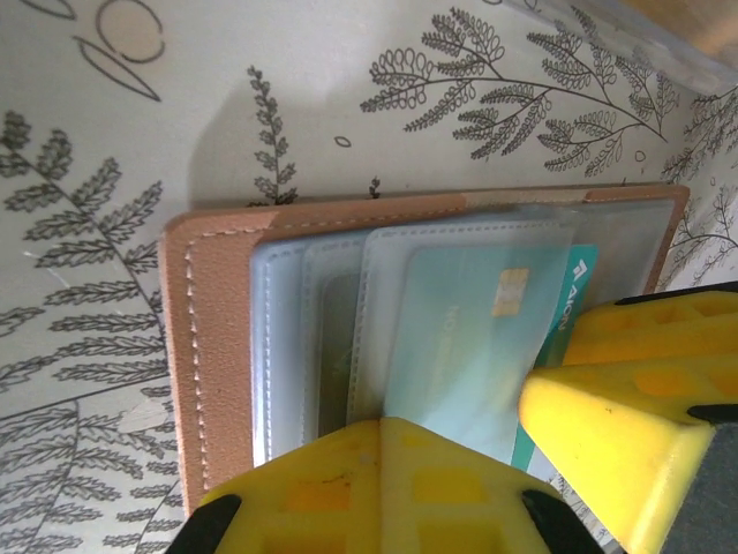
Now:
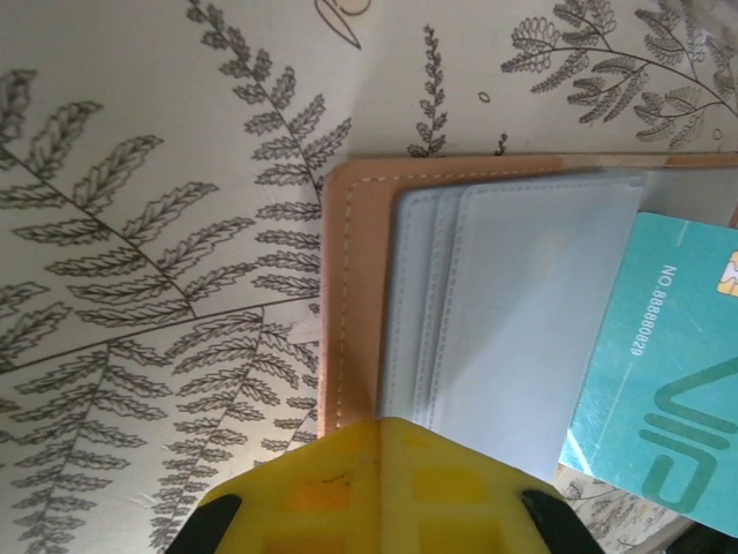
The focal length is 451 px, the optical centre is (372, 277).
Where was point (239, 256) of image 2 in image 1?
[29, 351]
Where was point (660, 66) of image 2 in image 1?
[564, 91]
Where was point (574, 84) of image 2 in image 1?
[460, 118]
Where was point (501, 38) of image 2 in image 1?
[355, 75]
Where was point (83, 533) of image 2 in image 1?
out of view
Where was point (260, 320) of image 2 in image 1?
[74, 415]
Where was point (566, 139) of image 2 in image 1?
[457, 177]
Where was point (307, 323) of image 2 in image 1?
[142, 409]
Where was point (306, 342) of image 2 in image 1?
[144, 428]
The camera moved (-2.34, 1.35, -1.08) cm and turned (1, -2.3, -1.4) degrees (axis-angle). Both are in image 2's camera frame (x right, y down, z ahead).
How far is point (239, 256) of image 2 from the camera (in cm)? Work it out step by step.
Same point in image 1: (29, 351)
Lens distortion: small
Corrected for the turn = (29, 351) rotated by (-1, 2.3, 1.4) degrees = (54, 349)
Shift in x = 54 − 239 = -185 px
Pixels from centre = 54 − 372 = -318 px
Depth = (focal length × move right − pixels from centre × move ahead) ÷ shift = (451 × (-2.34) − (-318) × (-1.08)) ÷ (-185) = (-1055.34 − 343.44) ÷ (-185) = -1398.78 ÷ (-185) = 7.6 cm
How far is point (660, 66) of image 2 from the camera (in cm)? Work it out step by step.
Same point in image 1: (564, 91)
Lens distortion: small
Corrected for the turn = (564, 91) rotated by (-1, 2.3, 1.4) degrees = (589, 102)
Shift in x = 589 − 660 = -71 px
Pixels from centre = 589 − 372 = 217 px
Depth = (focal length × move right − pixels from centre × move ahead) ÷ shift = (451 × (-2.34) − 217 × (-1.08)) ÷ (-71) = (-1055.34 − (-234.36)) ÷ (-71) = -820.98 ÷ (-71) = 11.6 cm
